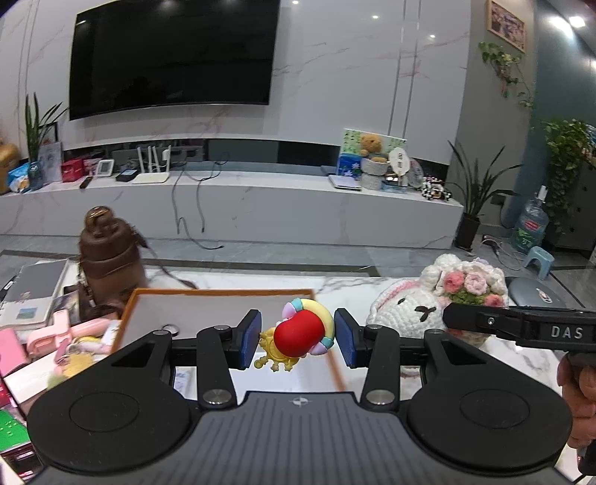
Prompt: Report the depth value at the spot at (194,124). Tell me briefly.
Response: I'd estimate 1.31 meters.

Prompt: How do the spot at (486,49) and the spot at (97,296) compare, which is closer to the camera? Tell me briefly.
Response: Pretty sure it's the spot at (97,296).

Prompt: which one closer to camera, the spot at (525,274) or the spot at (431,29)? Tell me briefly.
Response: Looks like the spot at (431,29).

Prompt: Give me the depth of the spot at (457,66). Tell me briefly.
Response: The depth is 1.23 meters.

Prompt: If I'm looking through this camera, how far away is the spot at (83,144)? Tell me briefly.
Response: 1.24 meters, roughly.

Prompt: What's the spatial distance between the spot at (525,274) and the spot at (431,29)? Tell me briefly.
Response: Around 1.68 meters.

